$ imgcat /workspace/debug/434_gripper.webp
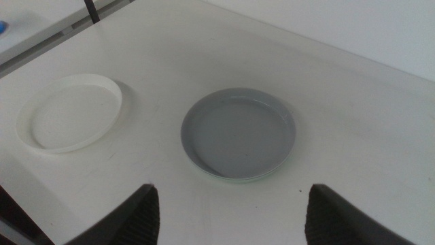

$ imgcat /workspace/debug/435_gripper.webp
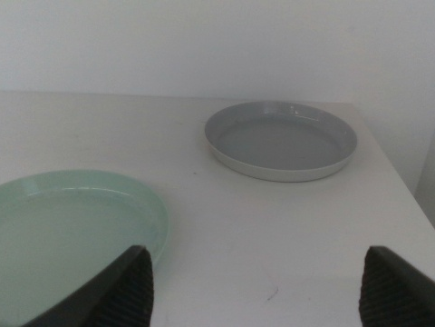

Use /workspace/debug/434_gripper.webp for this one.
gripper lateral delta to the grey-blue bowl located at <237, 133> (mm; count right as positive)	+25
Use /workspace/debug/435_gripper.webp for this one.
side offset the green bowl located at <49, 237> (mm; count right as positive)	-166
